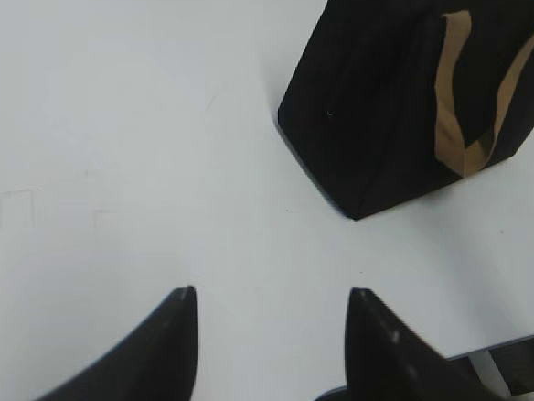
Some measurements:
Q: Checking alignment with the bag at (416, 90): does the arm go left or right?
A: Right
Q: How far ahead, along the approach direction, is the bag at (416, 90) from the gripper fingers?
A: About 23.2 cm
